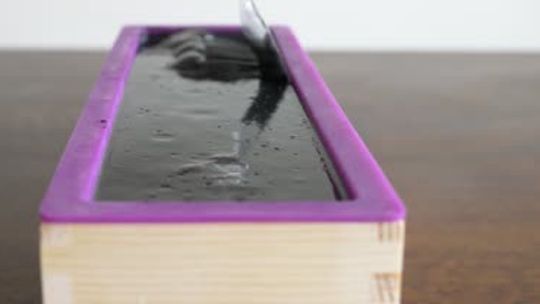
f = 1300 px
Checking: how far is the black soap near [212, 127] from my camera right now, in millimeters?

Estimated at 433 millimeters.

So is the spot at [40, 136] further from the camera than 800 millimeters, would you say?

No.

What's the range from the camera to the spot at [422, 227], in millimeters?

It's about 467 millimeters away.

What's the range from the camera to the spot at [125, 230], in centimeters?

About 34.3 centimeters from the camera.

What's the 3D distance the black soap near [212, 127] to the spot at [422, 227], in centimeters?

I get 9.0 centimeters.

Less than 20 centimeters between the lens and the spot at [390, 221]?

No.

